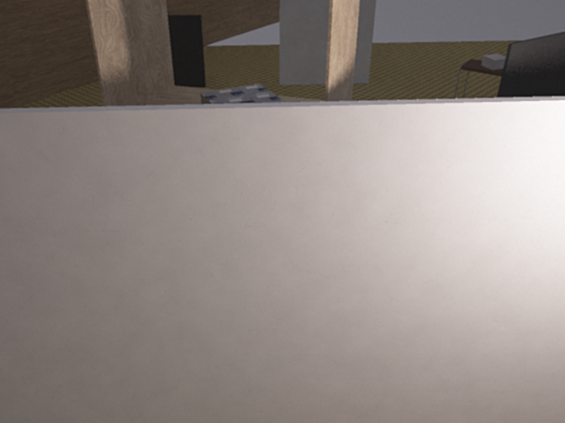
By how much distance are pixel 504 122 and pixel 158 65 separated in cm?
80.9

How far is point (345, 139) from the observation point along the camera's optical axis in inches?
35.07

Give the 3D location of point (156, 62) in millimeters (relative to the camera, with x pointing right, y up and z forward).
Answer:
(-304, 361, 1291)

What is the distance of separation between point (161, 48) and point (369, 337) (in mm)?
838

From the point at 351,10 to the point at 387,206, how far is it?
41.3cm

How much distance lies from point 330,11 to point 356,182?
29.0cm

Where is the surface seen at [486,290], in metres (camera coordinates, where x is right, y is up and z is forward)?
(0.409, -0.159, 1.088)

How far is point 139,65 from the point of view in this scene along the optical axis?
1213 millimetres

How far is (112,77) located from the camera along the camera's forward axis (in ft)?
3.663

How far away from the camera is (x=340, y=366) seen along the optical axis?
46.24 inches

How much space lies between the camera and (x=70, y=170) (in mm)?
884

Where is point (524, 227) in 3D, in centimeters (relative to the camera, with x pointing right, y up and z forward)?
(45.0, -3.1, 101.1)

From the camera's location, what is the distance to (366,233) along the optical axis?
994 millimetres

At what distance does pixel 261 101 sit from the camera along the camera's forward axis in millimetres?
1202

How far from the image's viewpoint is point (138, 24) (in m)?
1.185

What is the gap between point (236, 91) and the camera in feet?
4.117

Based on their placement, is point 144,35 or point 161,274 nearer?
point 161,274

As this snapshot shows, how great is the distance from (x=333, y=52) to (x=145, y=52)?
499 mm

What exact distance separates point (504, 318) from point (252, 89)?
75.3 centimetres
